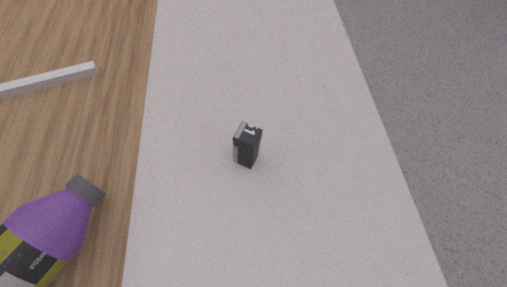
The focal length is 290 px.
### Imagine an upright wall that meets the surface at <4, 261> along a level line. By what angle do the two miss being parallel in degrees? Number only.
72

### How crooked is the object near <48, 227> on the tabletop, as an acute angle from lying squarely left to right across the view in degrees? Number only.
60

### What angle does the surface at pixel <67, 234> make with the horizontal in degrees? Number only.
64

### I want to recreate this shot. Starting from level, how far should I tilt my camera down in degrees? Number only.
61

